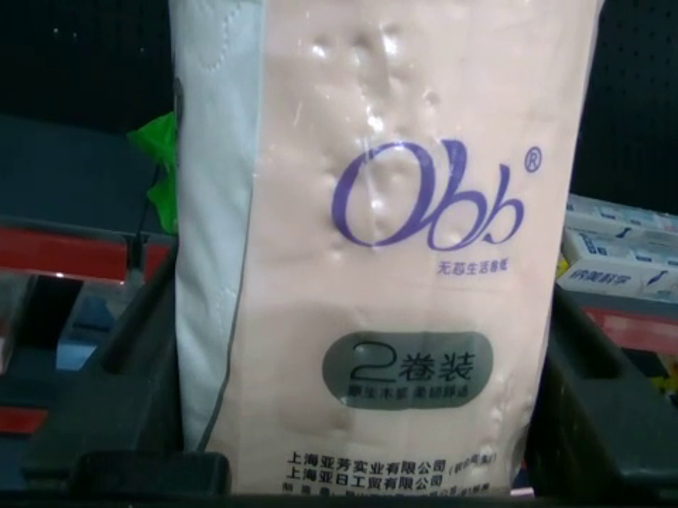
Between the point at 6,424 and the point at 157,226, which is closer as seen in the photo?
the point at 157,226

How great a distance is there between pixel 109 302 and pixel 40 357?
128 mm

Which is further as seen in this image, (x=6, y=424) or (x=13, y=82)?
(x=6, y=424)

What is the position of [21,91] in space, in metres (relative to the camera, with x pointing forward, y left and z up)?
(0.459, 0.331, 0.171)

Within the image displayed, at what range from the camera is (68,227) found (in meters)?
0.361

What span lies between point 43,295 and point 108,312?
0.115 metres

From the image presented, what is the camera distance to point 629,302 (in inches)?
19.47

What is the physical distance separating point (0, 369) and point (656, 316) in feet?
2.744

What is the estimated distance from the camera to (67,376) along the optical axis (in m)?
0.675

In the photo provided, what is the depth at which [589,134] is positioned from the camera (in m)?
0.677

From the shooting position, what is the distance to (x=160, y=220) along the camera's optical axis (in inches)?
15.41

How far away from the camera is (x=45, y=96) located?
18.18 inches

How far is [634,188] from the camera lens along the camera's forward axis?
0.736m

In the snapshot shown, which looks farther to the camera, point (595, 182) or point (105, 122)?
point (595, 182)

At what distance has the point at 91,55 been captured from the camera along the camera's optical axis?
0.504 meters

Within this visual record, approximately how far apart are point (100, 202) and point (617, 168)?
710 mm

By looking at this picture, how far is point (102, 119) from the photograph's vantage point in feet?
1.529

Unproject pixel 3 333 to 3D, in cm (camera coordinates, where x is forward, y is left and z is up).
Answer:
(65.8, 50.3, -12.0)

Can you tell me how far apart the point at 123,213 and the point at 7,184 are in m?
0.103

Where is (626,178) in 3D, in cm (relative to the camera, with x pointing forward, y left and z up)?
(73.2, -43.2, 11.4)

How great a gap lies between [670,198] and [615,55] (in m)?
0.280
